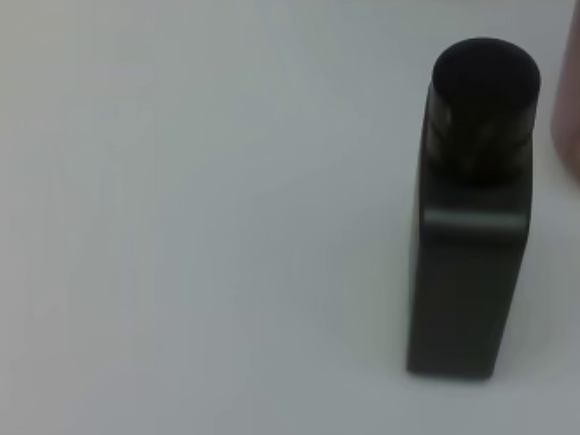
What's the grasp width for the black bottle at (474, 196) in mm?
34
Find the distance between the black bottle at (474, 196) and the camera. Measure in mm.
315
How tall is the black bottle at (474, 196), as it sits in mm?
127
